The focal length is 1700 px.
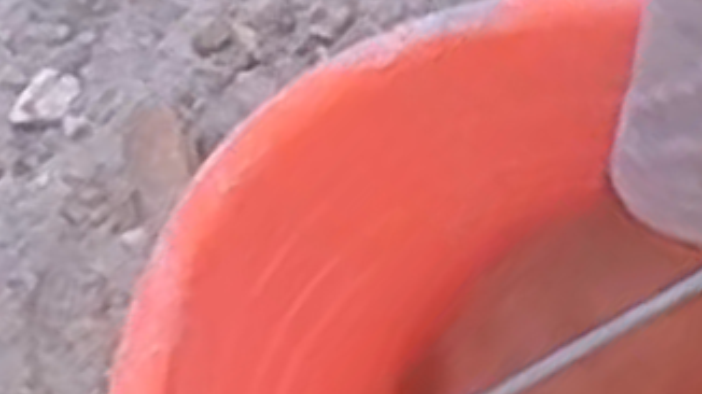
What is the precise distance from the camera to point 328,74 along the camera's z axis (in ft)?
1.553

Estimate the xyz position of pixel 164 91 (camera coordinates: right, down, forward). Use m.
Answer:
(-0.070, -0.039, 0.654)

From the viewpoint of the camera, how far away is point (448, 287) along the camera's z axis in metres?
0.516

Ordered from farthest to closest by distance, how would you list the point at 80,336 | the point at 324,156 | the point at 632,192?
the point at 80,336
the point at 324,156
the point at 632,192

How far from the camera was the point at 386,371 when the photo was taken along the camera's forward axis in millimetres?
515

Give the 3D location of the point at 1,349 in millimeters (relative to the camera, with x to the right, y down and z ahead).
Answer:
(-124, 55, 617)

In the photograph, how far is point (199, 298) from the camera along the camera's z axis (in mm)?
438

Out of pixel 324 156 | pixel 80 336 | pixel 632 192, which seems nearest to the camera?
pixel 632 192

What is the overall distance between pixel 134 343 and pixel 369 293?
0.096 m

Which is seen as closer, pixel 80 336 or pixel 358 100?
pixel 358 100

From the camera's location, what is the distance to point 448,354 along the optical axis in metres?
0.476

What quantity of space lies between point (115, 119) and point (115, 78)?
1.8cm

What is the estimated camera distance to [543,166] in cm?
50.9

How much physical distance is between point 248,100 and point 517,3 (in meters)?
0.187

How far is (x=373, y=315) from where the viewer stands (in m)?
0.505

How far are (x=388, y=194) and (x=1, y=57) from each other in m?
0.236

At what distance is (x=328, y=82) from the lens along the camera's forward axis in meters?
0.472

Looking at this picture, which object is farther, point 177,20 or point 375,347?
point 177,20

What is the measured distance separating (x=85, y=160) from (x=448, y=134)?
203 mm

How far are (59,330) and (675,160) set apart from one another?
0.288m

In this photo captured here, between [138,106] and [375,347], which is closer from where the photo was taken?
[375,347]

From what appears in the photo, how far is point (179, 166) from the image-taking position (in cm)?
63.6

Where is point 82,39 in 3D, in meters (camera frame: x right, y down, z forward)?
(-0.102, -0.060, 0.668)
